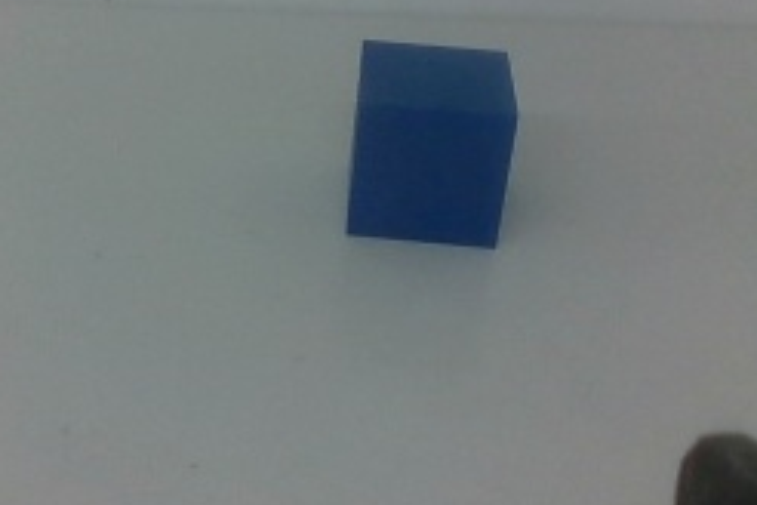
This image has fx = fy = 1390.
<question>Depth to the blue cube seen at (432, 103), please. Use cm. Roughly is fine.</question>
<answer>The blue cube seen at (432, 103) sits about 44 centimeters away.</answer>
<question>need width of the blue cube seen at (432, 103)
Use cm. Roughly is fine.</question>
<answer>It's about 5 centimeters across.</answer>
